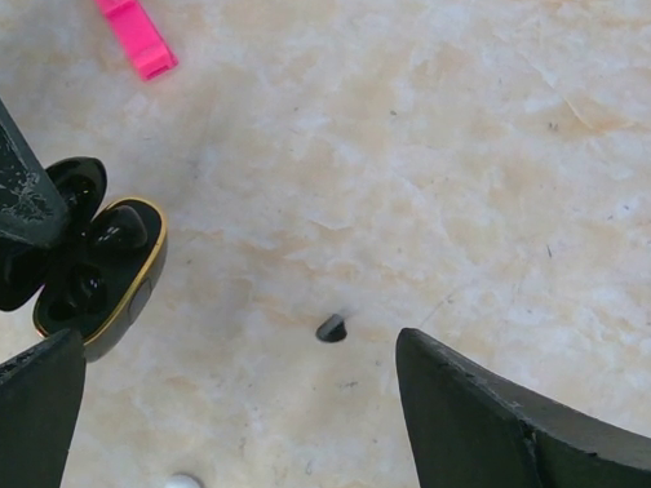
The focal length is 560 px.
**Question:** Depth reading at the surface at x=349, y=469, in millimetres? Format: JSON
**Answer:** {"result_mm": 309}

**Question:** Camera distance of the surface at x=380, y=452, in millimetres? Format: JSON
**Answer:** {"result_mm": 313}

**Question:** For the surface at x=596, y=43 and the surface at x=173, y=266, whose distance to the camera is larger? Format: JSON
**Answer:** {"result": "surface at x=596, y=43"}

